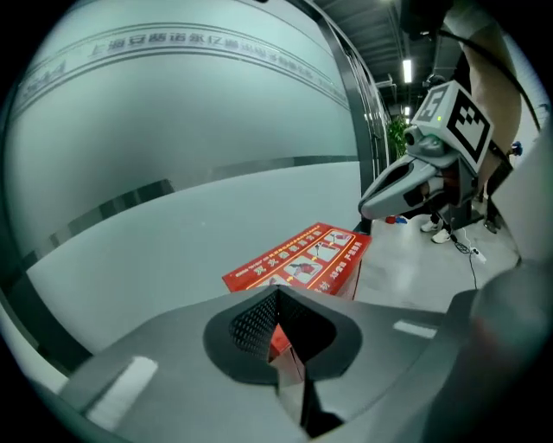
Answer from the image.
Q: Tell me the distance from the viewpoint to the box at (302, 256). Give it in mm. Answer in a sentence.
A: I'd say 294mm.
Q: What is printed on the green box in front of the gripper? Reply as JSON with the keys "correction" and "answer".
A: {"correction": "The box is red, not green.", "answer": "It has Chinese writing and a row of small pictures."}
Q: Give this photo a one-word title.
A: Gripper
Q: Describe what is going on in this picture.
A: A wide-angle camera looks out over a dark gripper toward a red box with Chinese text and pictures, standing by a frosted glass wall. On the right is another gripper with a white cube bearing black square patterns. Behind it, an indoor space with a pale floor, ceiling lights and a green plant can be seen.
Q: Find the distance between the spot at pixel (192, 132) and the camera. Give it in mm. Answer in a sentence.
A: I'd estimate 246mm.
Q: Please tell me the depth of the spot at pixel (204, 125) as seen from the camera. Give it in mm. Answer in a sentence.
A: The spot at pixel (204, 125) sits about 259mm away.
